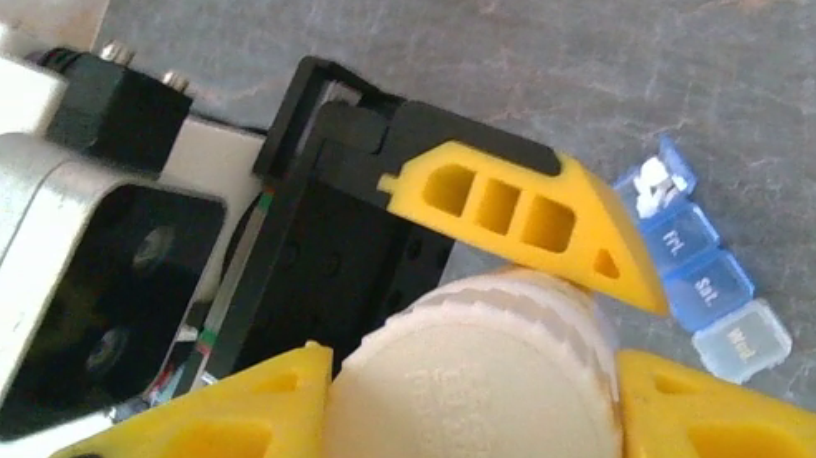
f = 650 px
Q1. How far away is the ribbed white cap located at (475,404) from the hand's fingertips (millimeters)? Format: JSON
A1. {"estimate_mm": 16}

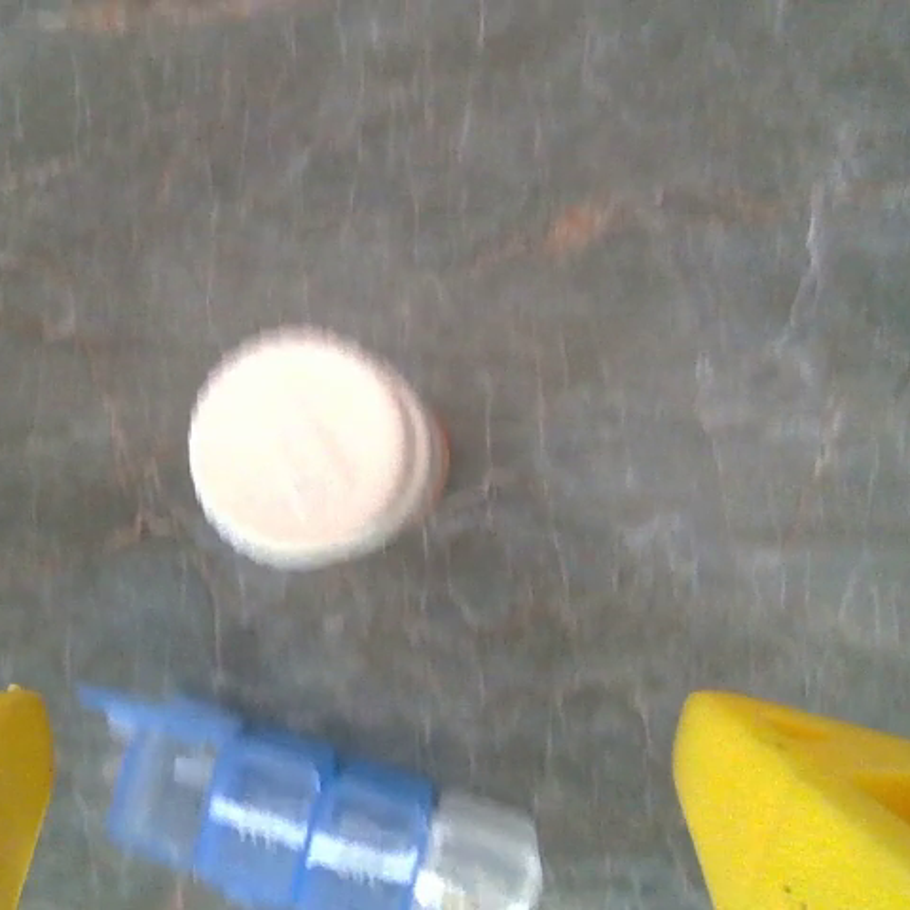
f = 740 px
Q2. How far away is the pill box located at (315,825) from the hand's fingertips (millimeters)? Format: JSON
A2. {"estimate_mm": 120}

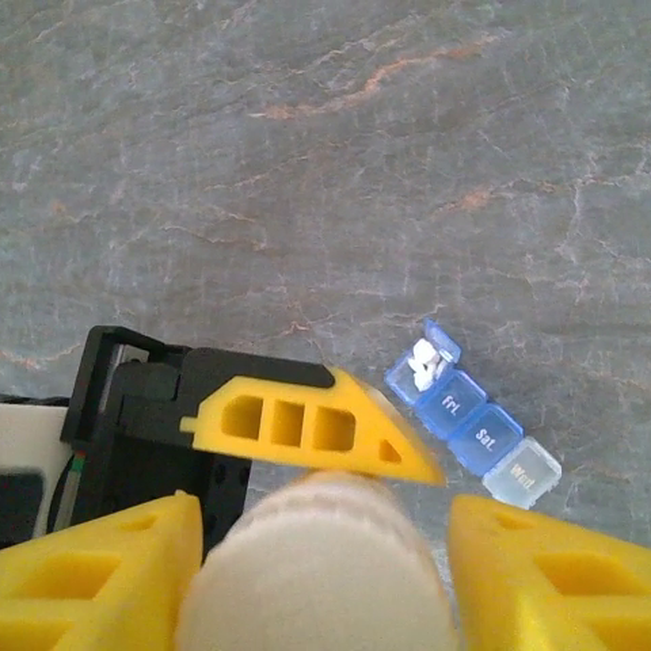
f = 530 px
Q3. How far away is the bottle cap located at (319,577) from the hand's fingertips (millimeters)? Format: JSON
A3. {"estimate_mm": 20}

